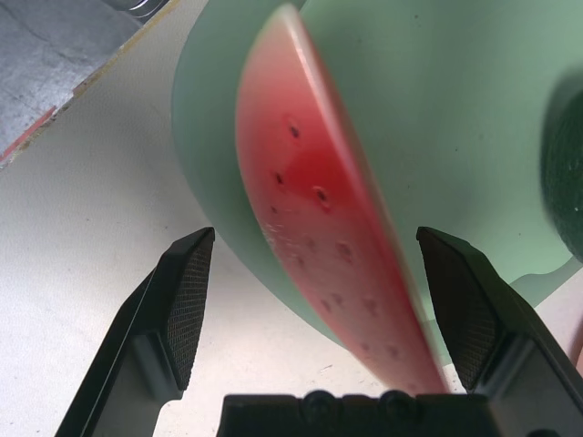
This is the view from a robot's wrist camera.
Input: Point [488, 360] is it farther from camera than point [347, 43]?
Output: Nope.
Input: Point [31, 144] is it farther from camera than point [110, 392]?
Output: Yep.
Input: Point [342, 362] is it farther from camera than point [482, 137]?
Output: Yep.
Input: At what distance from the camera does point [399, 198] appear? [millimetres]
Output: 165
Input: What distance separates point [482, 137] from point [110, 392]? [millimetres]
Output: 171
